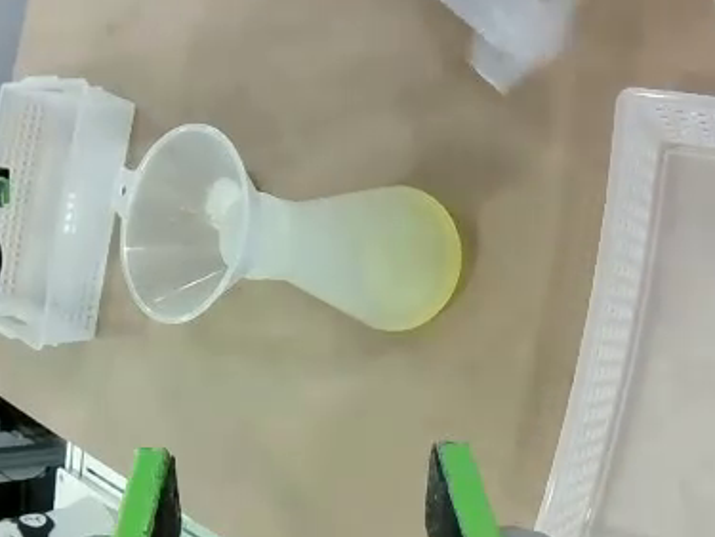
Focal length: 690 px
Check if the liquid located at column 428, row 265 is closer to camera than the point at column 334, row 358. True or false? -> True
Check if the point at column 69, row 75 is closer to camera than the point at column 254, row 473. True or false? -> False
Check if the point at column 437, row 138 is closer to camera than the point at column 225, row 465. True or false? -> True
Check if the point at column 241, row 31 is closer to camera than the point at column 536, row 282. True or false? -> False
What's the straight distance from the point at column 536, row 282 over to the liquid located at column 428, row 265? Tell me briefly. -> Somewhere around 0.074 meters.
